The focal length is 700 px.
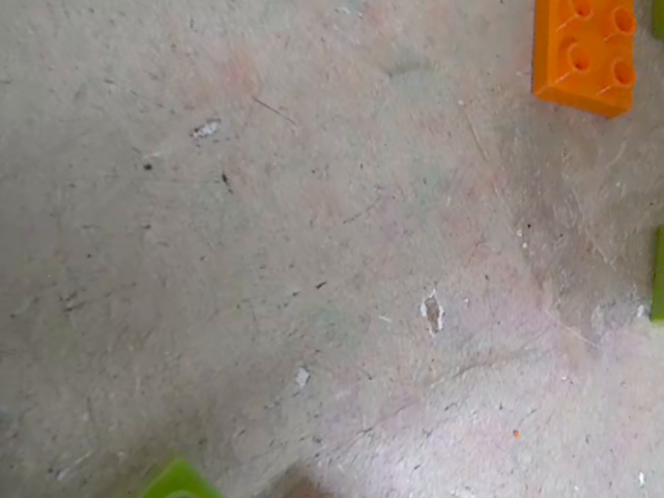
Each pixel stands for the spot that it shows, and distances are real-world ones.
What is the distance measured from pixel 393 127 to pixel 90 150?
0.072 m

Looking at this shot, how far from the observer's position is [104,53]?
0.576ft

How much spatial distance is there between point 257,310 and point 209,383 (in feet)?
0.062

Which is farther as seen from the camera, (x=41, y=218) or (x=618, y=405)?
(x=618, y=405)

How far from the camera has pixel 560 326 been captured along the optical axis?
198mm

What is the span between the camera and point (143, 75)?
177mm

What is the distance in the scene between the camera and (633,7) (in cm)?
22.3

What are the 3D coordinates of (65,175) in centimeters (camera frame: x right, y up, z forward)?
(-5.4, 1.4, 17.0)

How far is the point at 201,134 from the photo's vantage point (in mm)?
178

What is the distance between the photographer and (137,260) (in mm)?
171

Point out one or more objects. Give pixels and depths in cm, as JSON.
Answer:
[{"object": "orange plate", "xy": [582, 0], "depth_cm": 20.1}]

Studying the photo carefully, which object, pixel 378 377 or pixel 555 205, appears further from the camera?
pixel 555 205

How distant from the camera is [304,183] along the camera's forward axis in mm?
183

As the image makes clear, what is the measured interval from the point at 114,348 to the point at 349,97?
8.0 cm

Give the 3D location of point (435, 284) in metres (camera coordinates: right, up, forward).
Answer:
(0.029, -0.009, 0.189)

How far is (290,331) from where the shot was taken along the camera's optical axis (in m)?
0.177

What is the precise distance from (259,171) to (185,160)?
0.016 meters
